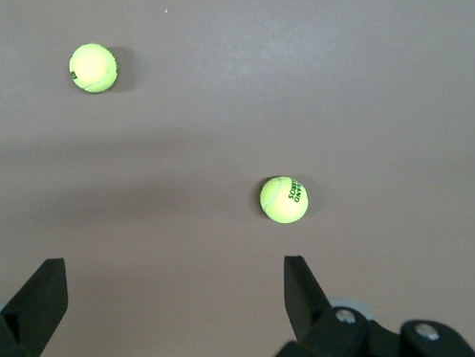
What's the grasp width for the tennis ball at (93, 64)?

About 6.7 centimetres.

